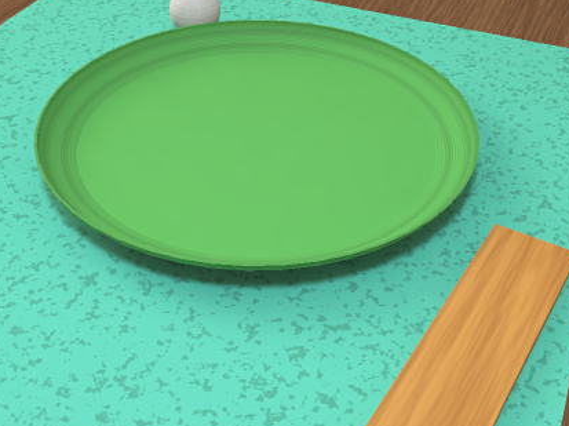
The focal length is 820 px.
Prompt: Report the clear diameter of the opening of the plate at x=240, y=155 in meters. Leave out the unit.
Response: 0.20

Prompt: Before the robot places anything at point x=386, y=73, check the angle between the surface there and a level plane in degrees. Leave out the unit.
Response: 23

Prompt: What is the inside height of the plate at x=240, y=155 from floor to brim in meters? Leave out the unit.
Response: 0.01

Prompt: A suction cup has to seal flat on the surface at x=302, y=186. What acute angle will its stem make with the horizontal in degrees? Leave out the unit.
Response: 90

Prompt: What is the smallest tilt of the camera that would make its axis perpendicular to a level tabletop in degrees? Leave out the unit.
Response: 51

